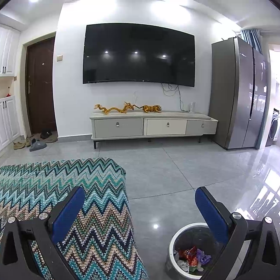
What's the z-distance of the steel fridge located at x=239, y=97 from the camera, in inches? 54.0 inches
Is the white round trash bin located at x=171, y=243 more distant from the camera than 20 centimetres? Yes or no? yes
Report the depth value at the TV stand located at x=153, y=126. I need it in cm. 167.6 centimetres
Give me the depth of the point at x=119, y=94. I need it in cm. 169.5 centimetres
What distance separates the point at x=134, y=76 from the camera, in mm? 1607 millimetres
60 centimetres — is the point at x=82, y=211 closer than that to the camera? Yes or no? yes
